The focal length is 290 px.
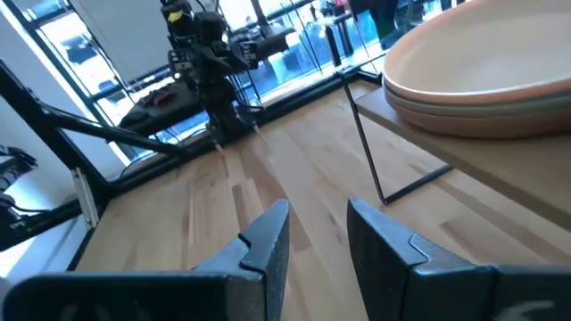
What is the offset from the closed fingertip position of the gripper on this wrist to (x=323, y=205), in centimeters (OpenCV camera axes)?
(3.7, 4.7, 31.6)

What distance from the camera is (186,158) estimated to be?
2.481 ft

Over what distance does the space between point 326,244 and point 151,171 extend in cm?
56.9

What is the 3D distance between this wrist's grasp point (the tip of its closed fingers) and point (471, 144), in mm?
141

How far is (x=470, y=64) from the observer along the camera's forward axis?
27.1cm

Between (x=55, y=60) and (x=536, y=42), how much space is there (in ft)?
13.371

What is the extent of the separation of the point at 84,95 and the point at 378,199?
3940 millimetres

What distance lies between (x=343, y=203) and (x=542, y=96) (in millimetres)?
282

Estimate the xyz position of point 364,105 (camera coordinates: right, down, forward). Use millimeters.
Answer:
(77, -58, 301)

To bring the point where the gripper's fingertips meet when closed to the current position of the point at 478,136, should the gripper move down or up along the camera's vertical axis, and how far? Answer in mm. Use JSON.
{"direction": "up", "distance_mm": 34}

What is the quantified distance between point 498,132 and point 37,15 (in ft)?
13.480

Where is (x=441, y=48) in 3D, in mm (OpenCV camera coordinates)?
(148, -110, 282)

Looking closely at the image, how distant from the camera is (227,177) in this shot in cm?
60.4

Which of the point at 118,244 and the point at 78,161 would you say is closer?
the point at 118,244

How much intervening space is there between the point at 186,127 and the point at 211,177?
1.711 feet

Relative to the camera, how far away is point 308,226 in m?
0.400

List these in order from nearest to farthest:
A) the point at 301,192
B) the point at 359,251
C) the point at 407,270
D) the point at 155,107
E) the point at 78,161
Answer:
the point at 407,270 → the point at 359,251 → the point at 301,192 → the point at 78,161 → the point at 155,107

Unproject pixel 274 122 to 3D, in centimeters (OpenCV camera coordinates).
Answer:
(-4.4, -10.0, 75.8)

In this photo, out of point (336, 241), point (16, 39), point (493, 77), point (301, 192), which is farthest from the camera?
point (16, 39)

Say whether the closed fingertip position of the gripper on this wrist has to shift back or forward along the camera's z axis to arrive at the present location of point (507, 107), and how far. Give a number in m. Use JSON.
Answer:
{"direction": "forward", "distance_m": 0.055}

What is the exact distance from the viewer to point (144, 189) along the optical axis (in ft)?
2.338

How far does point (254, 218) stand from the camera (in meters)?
0.461

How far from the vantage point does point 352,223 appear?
9.3 centimetres

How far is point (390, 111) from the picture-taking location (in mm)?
272

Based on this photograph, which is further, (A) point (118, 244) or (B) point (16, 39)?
(B) point (16, 39)

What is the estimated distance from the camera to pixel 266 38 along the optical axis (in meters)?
1.020

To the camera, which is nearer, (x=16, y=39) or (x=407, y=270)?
(x=407, y=270)
